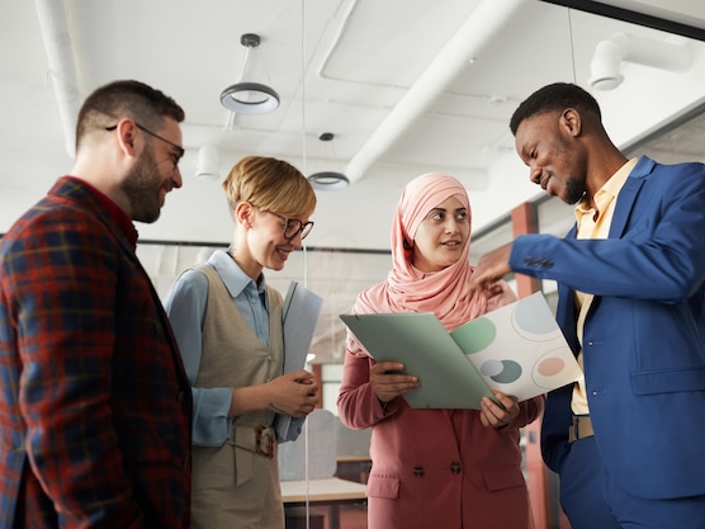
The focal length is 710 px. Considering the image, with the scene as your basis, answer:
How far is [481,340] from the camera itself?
5.16 feet

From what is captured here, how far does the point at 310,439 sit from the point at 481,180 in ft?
3.80

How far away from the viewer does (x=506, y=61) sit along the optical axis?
2954mm

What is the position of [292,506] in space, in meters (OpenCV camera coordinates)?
(-0.18, 0.74, 2.16)

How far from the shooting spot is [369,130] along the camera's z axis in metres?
2.58

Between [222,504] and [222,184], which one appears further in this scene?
[222,184]

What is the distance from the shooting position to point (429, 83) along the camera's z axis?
109 inches

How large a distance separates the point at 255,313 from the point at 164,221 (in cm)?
56

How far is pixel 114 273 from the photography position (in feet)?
3.83

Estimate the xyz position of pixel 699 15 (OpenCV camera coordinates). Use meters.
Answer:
(1.58, -1.13, 3.21)

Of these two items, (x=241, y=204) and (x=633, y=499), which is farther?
(x=241, y=204)

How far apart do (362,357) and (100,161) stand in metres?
0.99

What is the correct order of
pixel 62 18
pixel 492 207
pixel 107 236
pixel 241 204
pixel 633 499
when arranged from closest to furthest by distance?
pixel 107 236 → pixel 633 499 → pixel 241 204 → pixel 62 18 → pixel 492 207

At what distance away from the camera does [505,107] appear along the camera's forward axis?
2.87m

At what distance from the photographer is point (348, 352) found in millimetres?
2082

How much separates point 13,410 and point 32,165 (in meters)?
1.16

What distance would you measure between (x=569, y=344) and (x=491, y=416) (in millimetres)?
274

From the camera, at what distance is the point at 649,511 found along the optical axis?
1480 millimetres

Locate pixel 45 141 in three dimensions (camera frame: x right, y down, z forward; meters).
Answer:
(-0.90, -0.36, 2.09)

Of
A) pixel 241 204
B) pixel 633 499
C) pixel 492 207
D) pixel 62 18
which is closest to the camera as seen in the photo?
pixel 633 499

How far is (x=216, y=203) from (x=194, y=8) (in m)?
0.76

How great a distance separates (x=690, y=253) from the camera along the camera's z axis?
1474mm

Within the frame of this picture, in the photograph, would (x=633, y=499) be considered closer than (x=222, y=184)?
Yes
